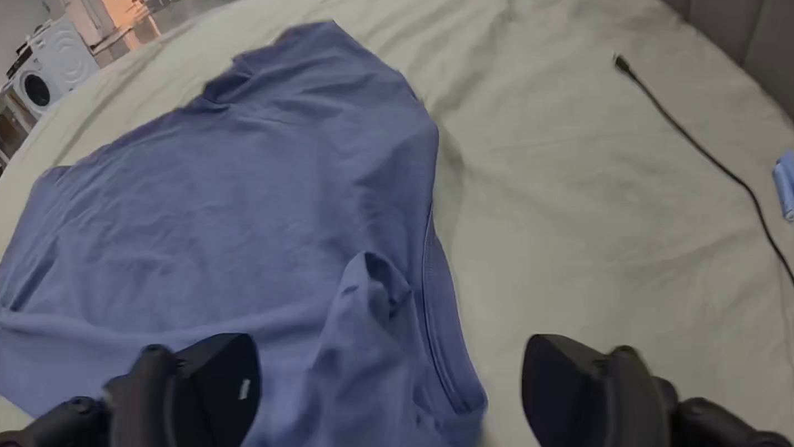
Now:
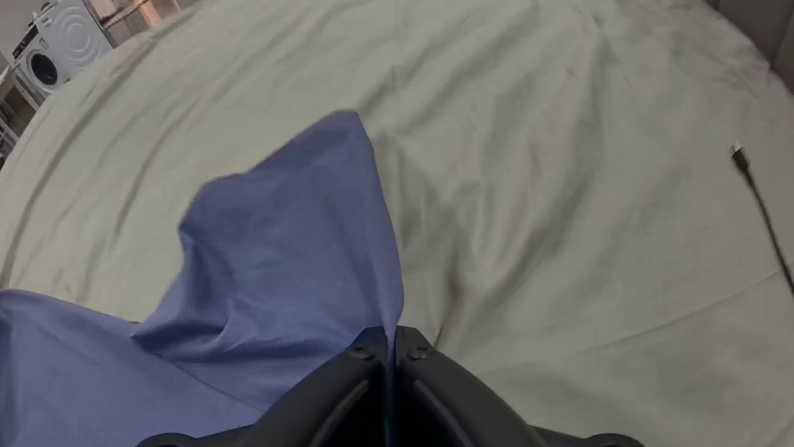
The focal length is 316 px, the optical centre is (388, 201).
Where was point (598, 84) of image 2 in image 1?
[498, 31]
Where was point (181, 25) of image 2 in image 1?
[183, 33]
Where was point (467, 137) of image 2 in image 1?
[398, 63]
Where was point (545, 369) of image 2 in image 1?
[450, 163]
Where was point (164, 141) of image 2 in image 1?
[184, 97]
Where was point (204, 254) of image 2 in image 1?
[221, 138]
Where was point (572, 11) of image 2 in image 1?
out of view
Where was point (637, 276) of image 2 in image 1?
[517, 118]
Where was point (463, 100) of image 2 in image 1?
[398, 47]
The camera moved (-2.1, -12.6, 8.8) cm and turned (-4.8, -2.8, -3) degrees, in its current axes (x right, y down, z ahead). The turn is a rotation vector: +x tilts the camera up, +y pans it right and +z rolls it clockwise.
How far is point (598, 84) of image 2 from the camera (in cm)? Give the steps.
Match in image 1: (498, 31)
Lens distortion: too large to triangulate
Depth by eye ≈ 22.4 cm
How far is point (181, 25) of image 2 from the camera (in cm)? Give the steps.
Match in image 1: (183, 33)
Lens distortion: too large to triangulate
Depth by eye ≈ 51.1 cm
